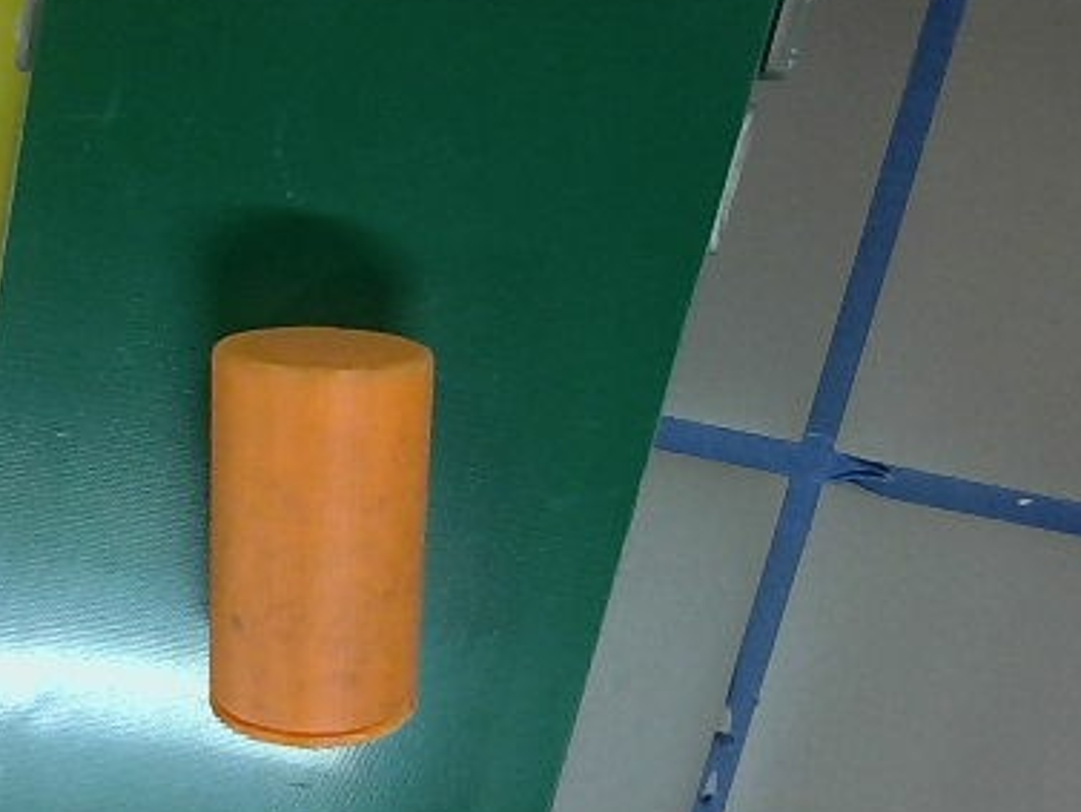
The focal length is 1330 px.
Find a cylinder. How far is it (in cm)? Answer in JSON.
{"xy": [322, 411], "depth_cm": 25.8}
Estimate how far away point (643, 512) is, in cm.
38.9
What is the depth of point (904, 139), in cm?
37.0
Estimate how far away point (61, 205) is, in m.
0.281
